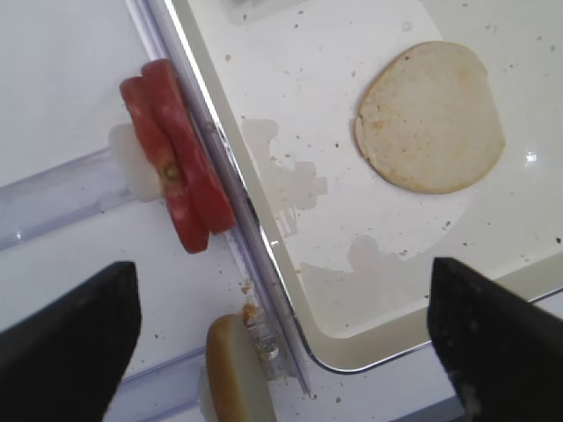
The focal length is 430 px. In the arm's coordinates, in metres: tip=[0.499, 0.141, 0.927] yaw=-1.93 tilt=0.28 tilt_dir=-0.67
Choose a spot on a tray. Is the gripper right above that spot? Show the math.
Tray: at (350, 241)
Where the gripper would land: (260, 212)
Offset right in the picture ≈ 0.057 m
Offset up in the picture ≈ -0.020 m
Picture right, in the arm's axes = (cos(yaw), sin(yaw)) = (cos(-1.93), sin(-1.93)) = (-0.352, -0.936)
Picture up, in the arm's axes = (-sin(yaw), cos(yaw)) = (0.936, -0.352)
Move = offset right * picture right + offset up * picture up = 0.057 * (-0.352, -0.936) + (-0.020) * (0.936, -0.352) = (-0.039, -0.046) m
Goal = tip + move = (0.499, 0.141) + (-0.039, -0.046) = (0.460, 0.095) m
Distance to move = sqrt((-0.039)^2 + (-0.046)^2) = 0.060 m
Lined up (within 0.02 m)? 0.060 >= 0.02, so no
